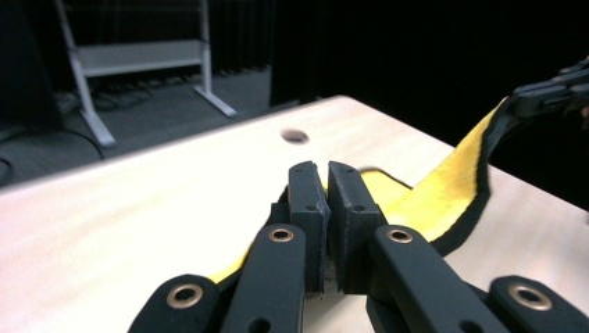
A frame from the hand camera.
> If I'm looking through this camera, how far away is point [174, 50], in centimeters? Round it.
206 centimeters
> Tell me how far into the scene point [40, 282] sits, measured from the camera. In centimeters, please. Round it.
28 centimeters
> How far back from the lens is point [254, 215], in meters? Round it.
0.38 meters
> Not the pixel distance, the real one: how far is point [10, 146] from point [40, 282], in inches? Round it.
72 inches
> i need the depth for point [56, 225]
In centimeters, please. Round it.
33 centimeters
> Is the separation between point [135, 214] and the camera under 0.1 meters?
nope
